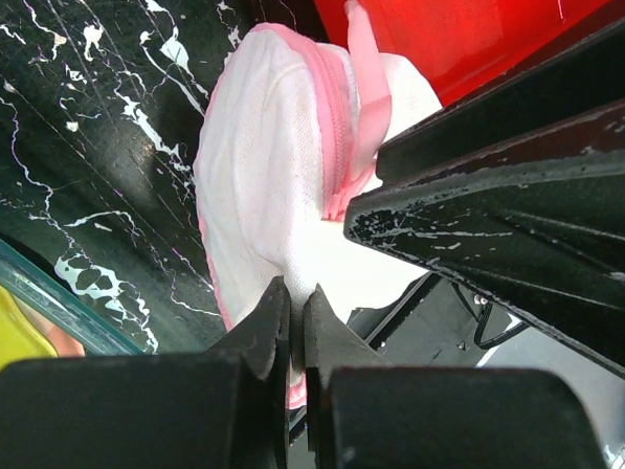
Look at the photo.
Taking depth into account, pixel 52,391 and pixel 576,126 are 3.3 inches apart.
In this photo, of pixel 174,192 and pixel 568,151, the more distant one is pixel 174,192.
Measured point to point, pixel 174,192 and pixel 568,151 are 10.0 inches apart.
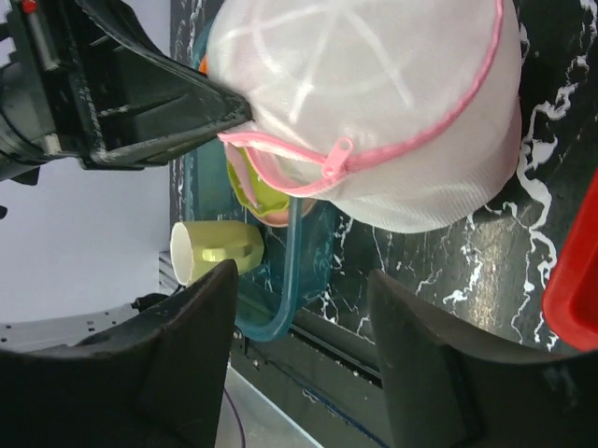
Taking depth into account, pixel 483,145 and pixel 28,20 are 9.9 inches apart.
In this photo, of pixel 28,20 and pixel 459,226, the more distant one is pixel 459,226.
Measured point to point, pixel 10,230 and pixel 182,180 are 13.1 inches apart.
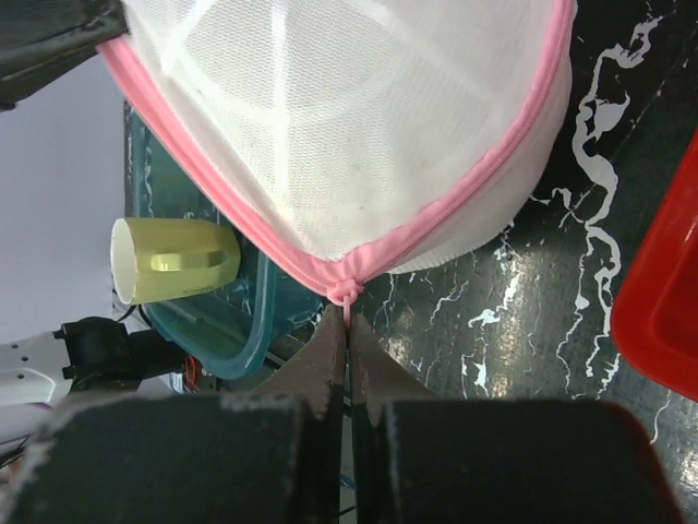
Taking depth into account, pixel 120,252 and pixel 464,212 are 15.6 inches apart.
In this photo, of pixel 341,166 and pixel 279,307, the more distant one is pixel 279,307.
Measured point to point, pixel 62,472 and pixel 307,108 are 4.2 inches apart.
